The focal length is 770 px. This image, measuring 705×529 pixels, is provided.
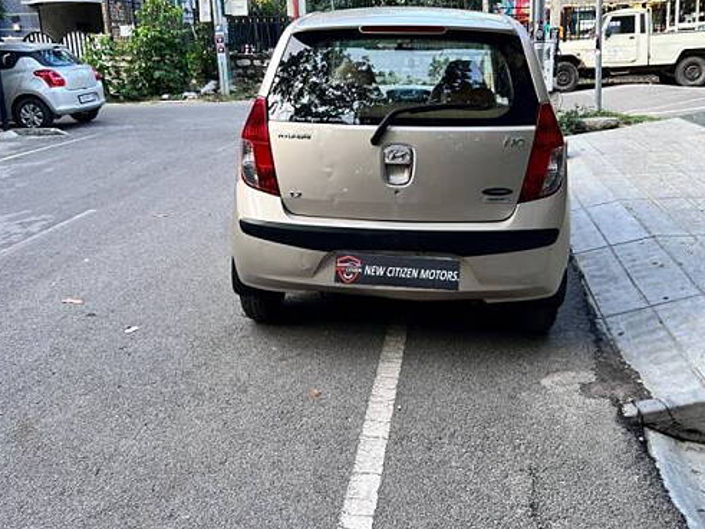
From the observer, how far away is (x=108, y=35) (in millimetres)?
23848

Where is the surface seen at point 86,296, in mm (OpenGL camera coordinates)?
(-1798, -217, -5272)

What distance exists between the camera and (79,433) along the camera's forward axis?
134 inches

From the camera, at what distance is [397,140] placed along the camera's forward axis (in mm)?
3726

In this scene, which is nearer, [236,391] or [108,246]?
[236,391]

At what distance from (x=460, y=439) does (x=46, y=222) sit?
5.63 metres

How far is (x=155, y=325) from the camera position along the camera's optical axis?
185 inches

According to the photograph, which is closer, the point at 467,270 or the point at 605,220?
the point at 467,270

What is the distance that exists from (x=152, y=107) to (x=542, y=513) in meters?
20.1

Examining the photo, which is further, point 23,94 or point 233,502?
point 23,94

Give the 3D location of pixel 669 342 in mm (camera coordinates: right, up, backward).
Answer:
(1710, -421, -4123)

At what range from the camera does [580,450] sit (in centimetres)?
321

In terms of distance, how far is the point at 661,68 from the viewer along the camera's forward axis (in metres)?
21.5

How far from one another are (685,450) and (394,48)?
2.39 meters

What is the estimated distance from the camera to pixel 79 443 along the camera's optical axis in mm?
3330

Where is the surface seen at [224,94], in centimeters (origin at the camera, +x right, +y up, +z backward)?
(-393, 524, -2357)

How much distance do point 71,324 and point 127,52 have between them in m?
20.3

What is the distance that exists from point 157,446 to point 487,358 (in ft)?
5.84

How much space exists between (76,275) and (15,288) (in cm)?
44

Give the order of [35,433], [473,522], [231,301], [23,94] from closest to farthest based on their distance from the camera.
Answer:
[473,522] → [35,433] → [231,301] → [23,94]

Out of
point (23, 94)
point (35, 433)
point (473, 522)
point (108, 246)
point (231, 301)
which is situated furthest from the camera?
point (23, 94)

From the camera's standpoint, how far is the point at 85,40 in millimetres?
24638

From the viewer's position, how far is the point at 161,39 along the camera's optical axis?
75.7ft
